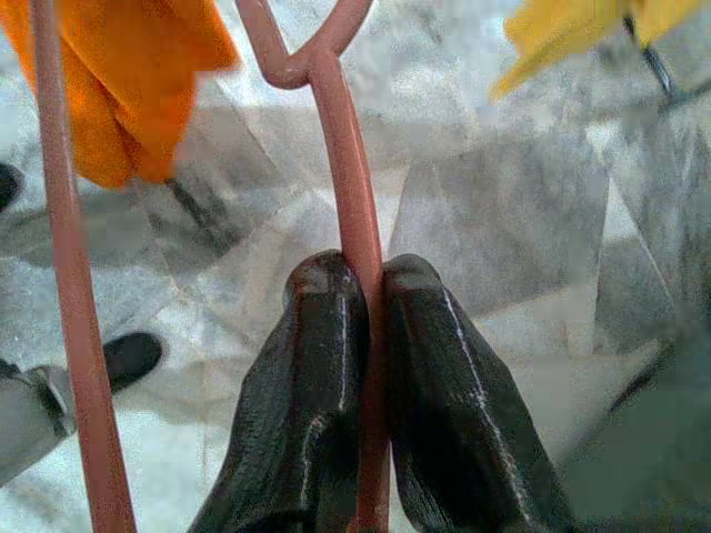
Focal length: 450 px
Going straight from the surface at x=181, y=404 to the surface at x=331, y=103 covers 67.4 centimeters.
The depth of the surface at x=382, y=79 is 82.2 centimeters.
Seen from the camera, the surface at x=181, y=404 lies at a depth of 66.8 centimeters.
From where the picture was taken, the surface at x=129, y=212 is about 66.9 centimeters away.
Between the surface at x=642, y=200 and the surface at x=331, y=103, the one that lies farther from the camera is the surface at x=642, y=200.
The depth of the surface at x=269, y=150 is 74.1 centimeters.
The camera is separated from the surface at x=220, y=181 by 71.2 centimeters.
